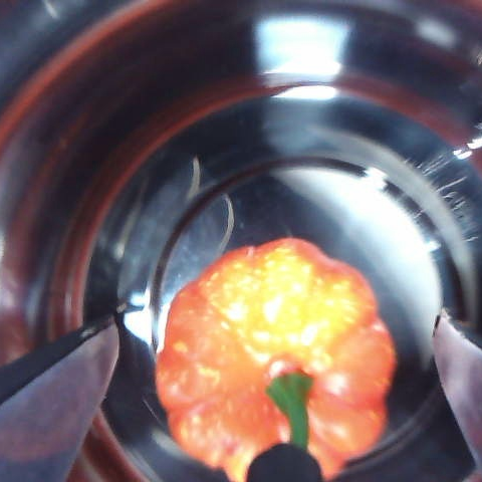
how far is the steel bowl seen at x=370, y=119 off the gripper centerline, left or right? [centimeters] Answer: right: 3.9 centimeters
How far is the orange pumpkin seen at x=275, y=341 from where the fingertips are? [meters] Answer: 0.004 meters
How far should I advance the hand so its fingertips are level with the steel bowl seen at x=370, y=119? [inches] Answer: 3.2 inches
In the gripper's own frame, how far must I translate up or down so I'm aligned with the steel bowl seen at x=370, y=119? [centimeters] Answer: up: 5.0 centimeters
